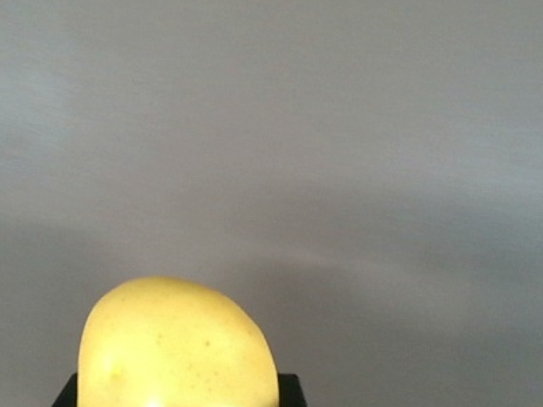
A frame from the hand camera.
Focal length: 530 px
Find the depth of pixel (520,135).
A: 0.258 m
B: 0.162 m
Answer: A
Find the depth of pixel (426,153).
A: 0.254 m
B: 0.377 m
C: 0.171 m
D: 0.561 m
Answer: A
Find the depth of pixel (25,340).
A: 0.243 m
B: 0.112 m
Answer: A
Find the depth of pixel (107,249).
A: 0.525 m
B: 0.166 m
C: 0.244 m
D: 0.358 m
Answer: C
